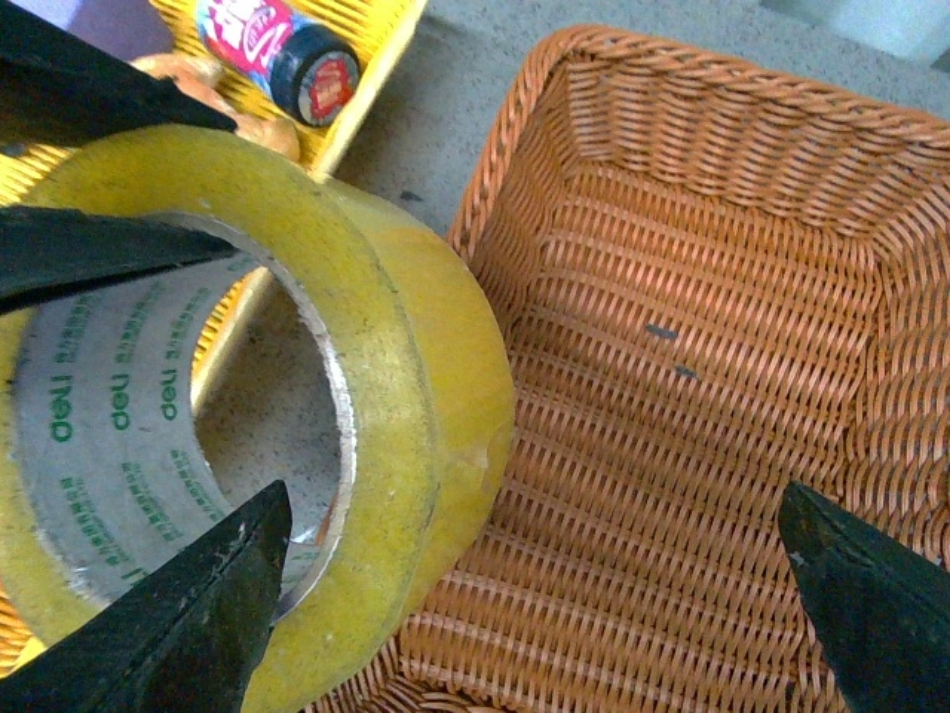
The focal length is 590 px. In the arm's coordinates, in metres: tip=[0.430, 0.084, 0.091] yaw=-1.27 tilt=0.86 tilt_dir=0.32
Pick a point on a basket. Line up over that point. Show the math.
Basket: pixel (701, 236)
Spot straight below the gripper: (497, 541)
Gap right in the image: about 0.107 m
Gap up in the image: about 0.154 m
Image right, in the arm's axes = (cos(yaw), sin(yaw)) = (cos(-1.27), sin(-1.27)) = (0.296, -0.955)
Image up, in the arm's axes = (-sin(yaw), cos(yaw)) = (0.955, 0.296)
Move = gap right * image right + gap up * image up = 0.107 * (0.296, -0.955) + 0.154 * (0.955, 0.296) = (0.179, -0.057) m
New position = tip + move = (0.430, 0.084) + (0.179, -0.057) = (0.609, 0.027) m
Length of the move = sqrt(0.179^2 + (-0.057)^2) = 0.188 m
Lined up before moving (within 0.02 m)? 0.188 >= 0.02, so no
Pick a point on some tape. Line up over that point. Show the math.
Tape: pixel (110, 486)
Spot straight below the gripper: (497, 541)
Gap right in the image: about -0.095 m
Gap up in the image: about 0.005 m
Image right, in the arm's axes = (cos(yaw), sin(yaw)) = (cos(-1.27), sin(-1.27)) = (0.296, -0.955)
Image up, in the arm's axes = (-sin(yaw), cos(yaw)) = (0.955, 0.296)
Move = gap right * image right + gap up * image up = -0.095 * (0.296, -0.955) + 0.005 * (0.955, 0.296) = (-0.023, 0.092) m
New position = tip + move = (0.430, 0.084) + (-0.023, 0.092) = (0.407, 0.176) m
Length of the move = sqrt((-0.023)^2 + 0.092^2) = 0.095 m
Lined up before moving (within 0.02 m)? 0.095 >= 0.02, so no
